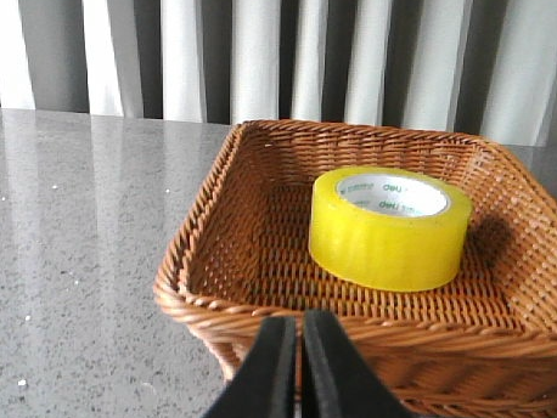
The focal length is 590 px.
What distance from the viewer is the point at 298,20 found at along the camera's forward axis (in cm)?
74.3

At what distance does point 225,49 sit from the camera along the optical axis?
31.17 inches

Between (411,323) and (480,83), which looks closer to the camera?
(411,323)

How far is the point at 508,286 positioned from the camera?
1.315 feet

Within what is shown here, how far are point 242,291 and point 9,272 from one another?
166 millimetres

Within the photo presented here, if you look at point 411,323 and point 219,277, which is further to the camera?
point 219,277

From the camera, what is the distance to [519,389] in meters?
0.285

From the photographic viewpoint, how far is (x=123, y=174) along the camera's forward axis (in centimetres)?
60.0

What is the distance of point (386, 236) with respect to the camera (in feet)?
1.248

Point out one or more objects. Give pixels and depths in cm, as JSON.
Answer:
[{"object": "tape", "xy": [388, 227], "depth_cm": 37.8}, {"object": "basket", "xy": [212, 301], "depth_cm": 27.1}]

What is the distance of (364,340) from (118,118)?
23.77 inches

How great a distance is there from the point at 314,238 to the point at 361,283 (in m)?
0.050

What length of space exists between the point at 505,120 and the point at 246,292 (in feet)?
1.737

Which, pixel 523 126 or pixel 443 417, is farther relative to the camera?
pixel 523 126

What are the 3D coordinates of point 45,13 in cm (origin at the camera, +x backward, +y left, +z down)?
(-76.0, 28.8, -24.2)

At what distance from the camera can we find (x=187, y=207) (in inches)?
20.97

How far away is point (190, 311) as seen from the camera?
0.871 ft

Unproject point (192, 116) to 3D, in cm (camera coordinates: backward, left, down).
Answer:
(-79.2, 11.3, -12.3)
